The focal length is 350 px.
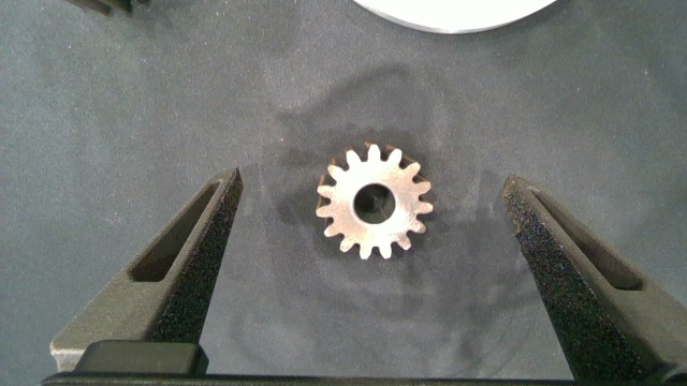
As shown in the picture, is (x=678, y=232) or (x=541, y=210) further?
(x=678, y=232)

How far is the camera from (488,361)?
0.553 feet

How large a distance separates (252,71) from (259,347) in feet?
0.408

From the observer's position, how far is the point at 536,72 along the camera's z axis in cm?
14.0

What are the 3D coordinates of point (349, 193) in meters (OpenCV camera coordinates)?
(0.002, 0.000, 0.128)

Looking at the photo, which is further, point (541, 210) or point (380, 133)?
point (380, 133)

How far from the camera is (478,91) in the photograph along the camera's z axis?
0.141 metres

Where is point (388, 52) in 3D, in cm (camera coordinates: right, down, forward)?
(1.8, -5.6, 13.7)

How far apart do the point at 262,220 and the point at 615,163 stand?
0.154 meters

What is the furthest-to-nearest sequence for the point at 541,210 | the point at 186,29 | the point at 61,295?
the point at 61,295 > the point at 186,29 > the point at 541,210

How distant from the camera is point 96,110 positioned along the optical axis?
139 mm

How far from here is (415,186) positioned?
129mm

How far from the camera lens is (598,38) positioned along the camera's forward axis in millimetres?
138

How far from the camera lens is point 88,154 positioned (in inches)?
5.61

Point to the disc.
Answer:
(451, 13)

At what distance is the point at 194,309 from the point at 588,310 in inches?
3.66

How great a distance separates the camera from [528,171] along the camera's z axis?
148mm

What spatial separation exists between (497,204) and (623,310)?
0.083 metres
